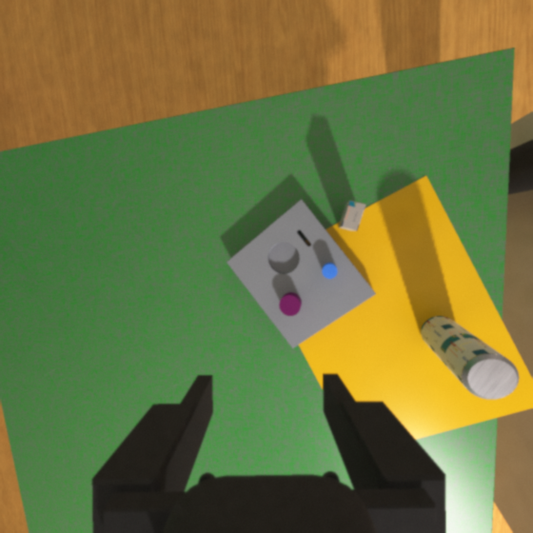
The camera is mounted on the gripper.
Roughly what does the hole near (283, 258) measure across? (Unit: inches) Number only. 2.1
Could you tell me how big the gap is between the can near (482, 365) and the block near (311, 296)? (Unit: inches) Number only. 3.6
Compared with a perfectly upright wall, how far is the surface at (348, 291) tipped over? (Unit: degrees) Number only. 90
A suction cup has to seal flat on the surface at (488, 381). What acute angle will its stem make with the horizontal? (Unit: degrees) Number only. 90
